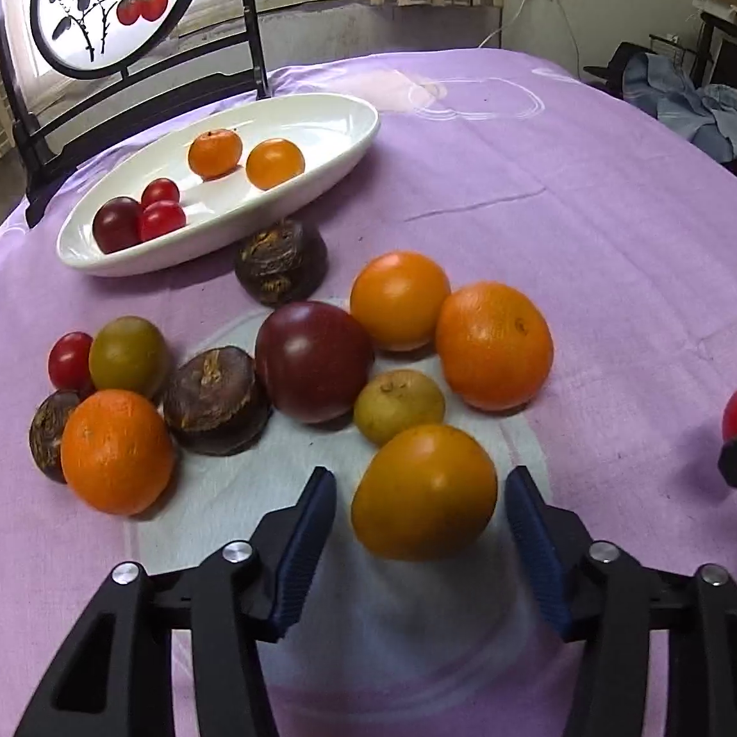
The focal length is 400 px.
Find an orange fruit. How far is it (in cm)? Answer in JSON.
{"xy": [425, 493], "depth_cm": 9.0}
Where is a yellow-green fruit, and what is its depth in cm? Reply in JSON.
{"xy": [400, 405], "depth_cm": 11.6}
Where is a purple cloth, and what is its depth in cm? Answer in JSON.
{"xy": [650, 247], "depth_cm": 19.6}
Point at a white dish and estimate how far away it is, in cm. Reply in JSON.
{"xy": [329, 112], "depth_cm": 27.5}
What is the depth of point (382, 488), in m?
0.09
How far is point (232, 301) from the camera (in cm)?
17.4
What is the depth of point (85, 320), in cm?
17.3
